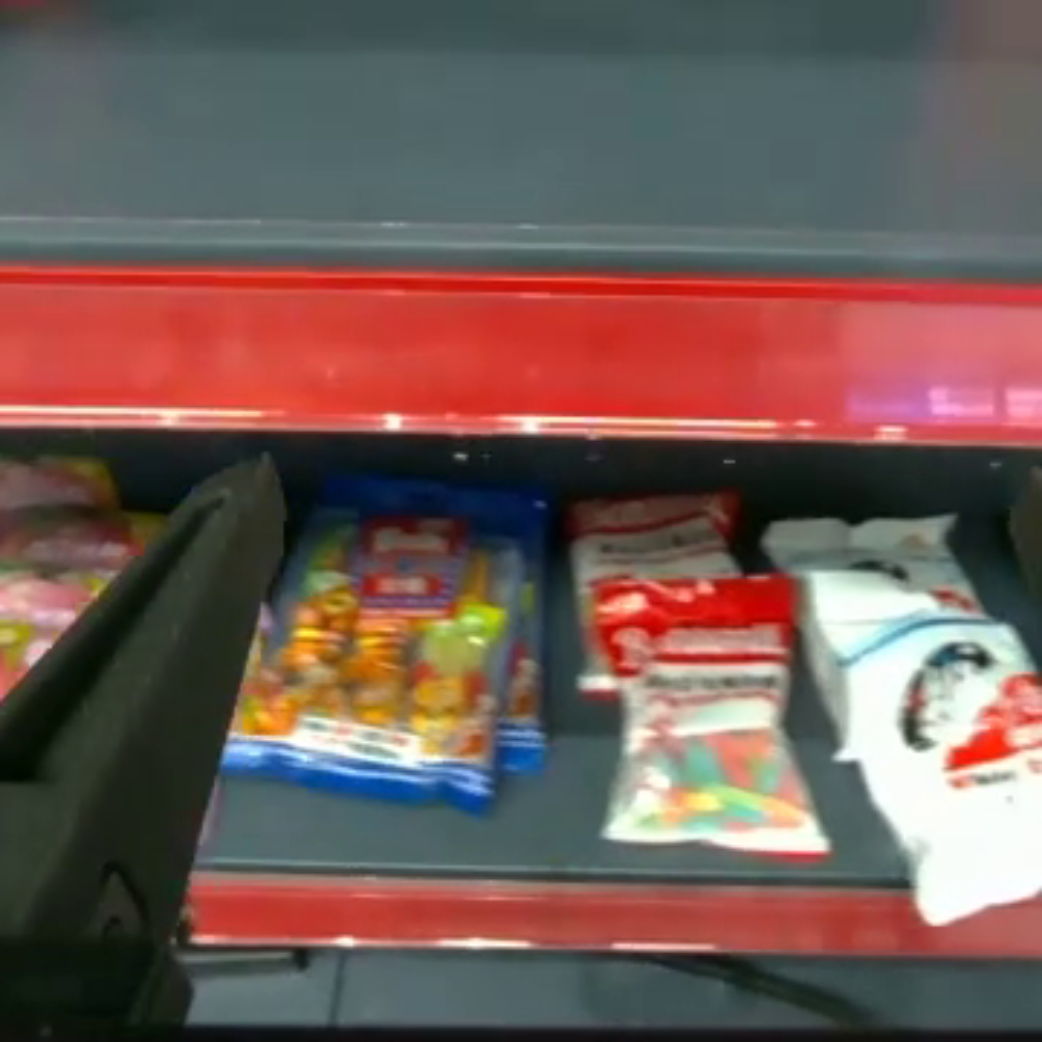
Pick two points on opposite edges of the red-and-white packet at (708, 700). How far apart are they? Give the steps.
Physical span ≈ 14.1 cm
Opposite edges: (702, 581), (716, 844)
Apparent span = √((716 - 702)² + (844 - 581)²) = 263 px
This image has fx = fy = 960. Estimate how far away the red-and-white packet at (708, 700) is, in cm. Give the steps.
Depth = focal length · physical span / apparent span = 960 · 14.1 / 263 = 51.5 cm
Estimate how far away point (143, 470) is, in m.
0.588
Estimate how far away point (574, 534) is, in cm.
58.0
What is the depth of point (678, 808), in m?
0.466
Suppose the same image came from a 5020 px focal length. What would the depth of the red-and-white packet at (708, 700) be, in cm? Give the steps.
Depth = focal length · physical span / apparent span = 5020 · 14.1 / 263 = 269.1 cm
